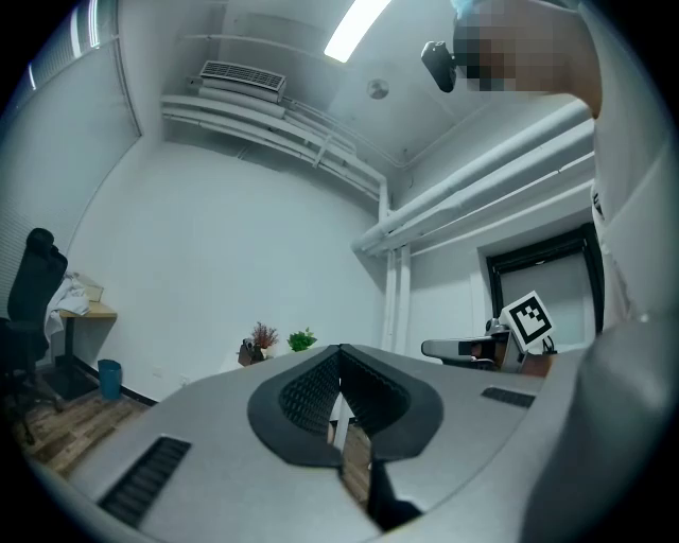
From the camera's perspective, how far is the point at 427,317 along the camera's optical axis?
140.2 centimetres

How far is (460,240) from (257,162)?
2.339 metres

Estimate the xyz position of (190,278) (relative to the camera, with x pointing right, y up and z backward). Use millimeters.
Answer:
(-1222, -69, -1044)

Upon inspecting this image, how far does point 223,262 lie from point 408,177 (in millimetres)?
2398

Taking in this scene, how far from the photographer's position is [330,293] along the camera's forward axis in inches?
64.69

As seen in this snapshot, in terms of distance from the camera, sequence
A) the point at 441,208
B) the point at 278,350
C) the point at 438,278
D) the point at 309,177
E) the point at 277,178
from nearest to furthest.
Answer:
the point at 441,208, the point at 278,350, the point at 438,278, the point at 277,178, the point at 309,177

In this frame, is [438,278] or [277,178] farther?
[277,178]

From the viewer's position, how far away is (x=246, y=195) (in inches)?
56.11

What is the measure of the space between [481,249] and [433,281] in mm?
536

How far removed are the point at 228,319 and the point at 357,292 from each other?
4.292ft

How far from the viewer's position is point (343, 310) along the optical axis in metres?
1.669

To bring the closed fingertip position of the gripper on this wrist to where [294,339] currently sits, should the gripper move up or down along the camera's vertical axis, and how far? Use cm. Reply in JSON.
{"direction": "down", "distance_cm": 50.0}

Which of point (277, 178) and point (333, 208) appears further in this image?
point (333, 208)

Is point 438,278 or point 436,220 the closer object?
point 436,220

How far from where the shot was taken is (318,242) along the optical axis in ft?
5.634

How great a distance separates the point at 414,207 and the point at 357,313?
3.979 feet

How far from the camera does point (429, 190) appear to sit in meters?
1.033

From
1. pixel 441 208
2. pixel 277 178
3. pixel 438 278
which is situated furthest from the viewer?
pixel 277 178

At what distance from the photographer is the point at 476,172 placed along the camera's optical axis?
2.451 feet

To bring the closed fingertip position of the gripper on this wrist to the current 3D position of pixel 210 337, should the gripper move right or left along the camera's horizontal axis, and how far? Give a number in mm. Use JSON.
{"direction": "left", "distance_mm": 1033}

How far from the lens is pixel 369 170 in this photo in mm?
1662

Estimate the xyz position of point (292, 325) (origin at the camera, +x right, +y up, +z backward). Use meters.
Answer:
(-0.421, -0.500, -1.380)

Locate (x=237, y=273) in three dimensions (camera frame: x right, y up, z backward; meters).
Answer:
(-0.876, -0.027, -1.250)

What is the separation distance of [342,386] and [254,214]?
1.691 m

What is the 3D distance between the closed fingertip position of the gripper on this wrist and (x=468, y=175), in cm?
127.8

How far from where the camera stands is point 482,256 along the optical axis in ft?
3.769

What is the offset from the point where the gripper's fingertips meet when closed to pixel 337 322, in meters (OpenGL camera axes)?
(-0.017, -0.493, -1.494)
